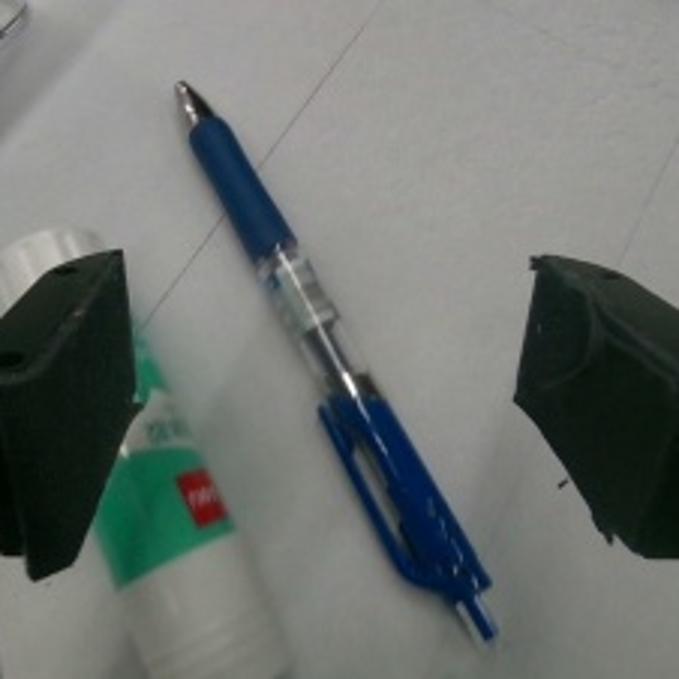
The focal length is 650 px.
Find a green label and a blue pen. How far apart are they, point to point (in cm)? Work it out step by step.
Green label: pixel (163, 518), depth ≈ 11.6 cm
Blue pen: pixel (425, 542), depth ≈ 13.3 cm
Gap in the image plane ≈ 5.1 cm
Depth gap = 13.3 - 11.6 = 1.7 cm
Distance = √(gap in the image plane² + depth gap²) = √(5.1² + 1.7²) = 5.4 cm
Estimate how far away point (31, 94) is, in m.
0.170
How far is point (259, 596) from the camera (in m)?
0.116
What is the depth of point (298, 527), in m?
0.140
